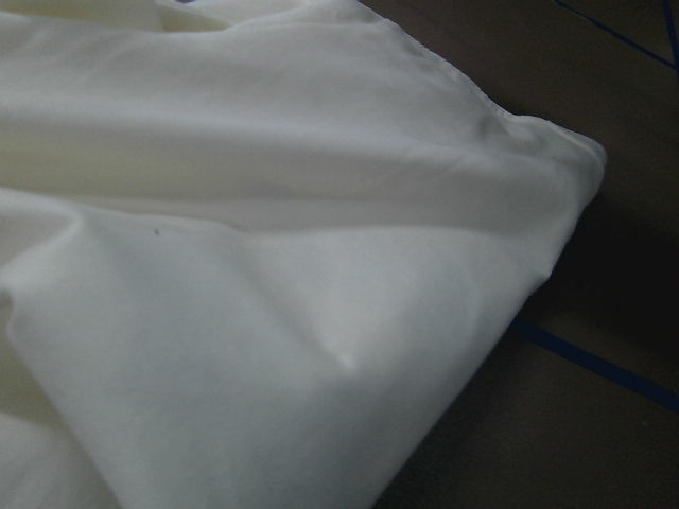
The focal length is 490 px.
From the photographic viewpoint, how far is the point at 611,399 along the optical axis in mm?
232

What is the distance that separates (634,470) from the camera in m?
0.214

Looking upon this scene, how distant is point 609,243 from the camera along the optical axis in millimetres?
298

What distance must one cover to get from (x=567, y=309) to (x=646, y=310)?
0.186 feet

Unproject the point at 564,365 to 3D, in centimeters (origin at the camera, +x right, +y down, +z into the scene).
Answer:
(10.7, 5.1, 23.4)

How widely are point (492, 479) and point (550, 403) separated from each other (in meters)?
0.049

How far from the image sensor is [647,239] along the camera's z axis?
31.4cm

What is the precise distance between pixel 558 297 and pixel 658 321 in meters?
0.065

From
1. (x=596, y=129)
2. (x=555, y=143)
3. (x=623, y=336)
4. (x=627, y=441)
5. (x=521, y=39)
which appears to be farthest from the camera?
(x=521, y=39)

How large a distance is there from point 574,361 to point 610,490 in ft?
0.189

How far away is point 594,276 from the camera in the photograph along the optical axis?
27.7 centimetres

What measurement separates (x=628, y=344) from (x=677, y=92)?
32.9 cm

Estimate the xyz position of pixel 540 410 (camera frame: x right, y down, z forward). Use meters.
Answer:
(0.088, 0.067, 0.216)

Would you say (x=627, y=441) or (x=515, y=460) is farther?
(x=627, y=441)

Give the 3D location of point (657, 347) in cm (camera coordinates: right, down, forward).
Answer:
(16.8, 4.8, 26.0)

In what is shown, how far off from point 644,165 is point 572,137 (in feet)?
0.293

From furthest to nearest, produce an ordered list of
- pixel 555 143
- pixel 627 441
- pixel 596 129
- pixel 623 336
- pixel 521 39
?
pixel 521 39, pixel 596 129, pixel 555 143, pixel 623 336, pixel 627 441

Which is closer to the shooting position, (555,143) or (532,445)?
(532,445)

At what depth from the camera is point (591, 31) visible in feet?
1.547

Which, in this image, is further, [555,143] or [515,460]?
[555,143]

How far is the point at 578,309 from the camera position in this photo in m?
0.258

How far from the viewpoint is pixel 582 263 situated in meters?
0.279

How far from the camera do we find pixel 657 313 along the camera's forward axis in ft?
0.904
